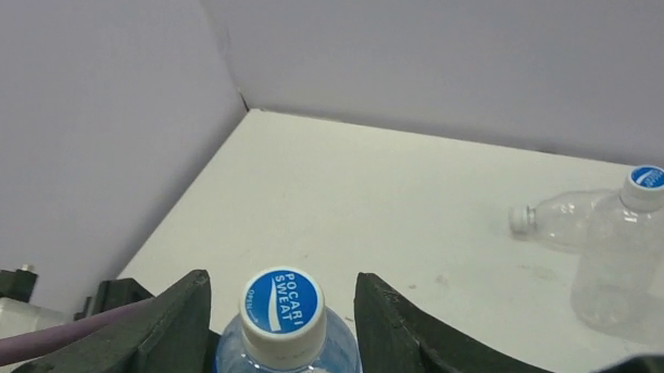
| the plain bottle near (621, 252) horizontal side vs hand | right |
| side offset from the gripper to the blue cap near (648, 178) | right by 296 mm |
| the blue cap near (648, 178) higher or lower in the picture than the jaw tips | higher |
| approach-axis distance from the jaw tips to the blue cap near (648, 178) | 187 mm |
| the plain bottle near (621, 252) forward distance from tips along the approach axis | 169 mm |
